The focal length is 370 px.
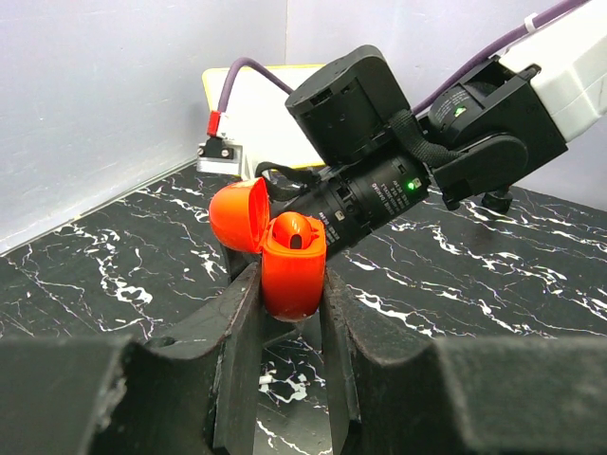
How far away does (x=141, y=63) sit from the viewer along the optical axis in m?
0.555

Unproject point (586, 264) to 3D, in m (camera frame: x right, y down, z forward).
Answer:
(0.370, 0.045, 0.469)

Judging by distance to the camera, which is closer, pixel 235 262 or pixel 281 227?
pixel 281 227

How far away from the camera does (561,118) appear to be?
0.720ft

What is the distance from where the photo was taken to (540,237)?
51.4 cm

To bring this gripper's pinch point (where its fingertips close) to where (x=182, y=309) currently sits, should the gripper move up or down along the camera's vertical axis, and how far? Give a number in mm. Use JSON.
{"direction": "down", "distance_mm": 63}

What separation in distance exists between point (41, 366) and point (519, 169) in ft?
0.840

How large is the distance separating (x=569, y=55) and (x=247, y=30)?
24.84 inches

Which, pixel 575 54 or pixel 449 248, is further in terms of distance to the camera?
pixel 449 248

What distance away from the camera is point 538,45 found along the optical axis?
0.225m

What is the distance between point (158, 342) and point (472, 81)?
269 mm

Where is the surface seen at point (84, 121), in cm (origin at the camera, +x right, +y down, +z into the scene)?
(-29.4, -15.0, 51.0)

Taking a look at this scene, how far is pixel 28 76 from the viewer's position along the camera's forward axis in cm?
43.8

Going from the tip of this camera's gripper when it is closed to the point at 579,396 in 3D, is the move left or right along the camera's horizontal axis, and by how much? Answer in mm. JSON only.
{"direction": "right", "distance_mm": 25}

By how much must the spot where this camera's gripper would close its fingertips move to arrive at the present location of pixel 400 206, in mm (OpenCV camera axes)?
(77, -36, 120)

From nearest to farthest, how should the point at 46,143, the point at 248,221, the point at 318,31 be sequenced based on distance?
the point at 248,221 → the point at 46,143 → the point at 318,31

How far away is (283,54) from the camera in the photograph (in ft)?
2.692

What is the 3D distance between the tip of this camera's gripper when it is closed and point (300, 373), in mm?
210

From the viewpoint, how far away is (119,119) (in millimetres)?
554

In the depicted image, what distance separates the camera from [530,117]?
0.724ft

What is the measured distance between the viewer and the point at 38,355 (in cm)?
3.3

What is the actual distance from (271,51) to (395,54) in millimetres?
262

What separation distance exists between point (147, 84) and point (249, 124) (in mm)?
168

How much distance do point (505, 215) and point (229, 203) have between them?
1.819ft

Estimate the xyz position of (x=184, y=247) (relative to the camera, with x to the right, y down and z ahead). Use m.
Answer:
(-0.140, 0.022, 0.465)

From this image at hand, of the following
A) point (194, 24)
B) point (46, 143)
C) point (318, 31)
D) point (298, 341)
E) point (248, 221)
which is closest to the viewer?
point (248, 221)

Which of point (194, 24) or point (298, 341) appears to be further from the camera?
point (194, 24)
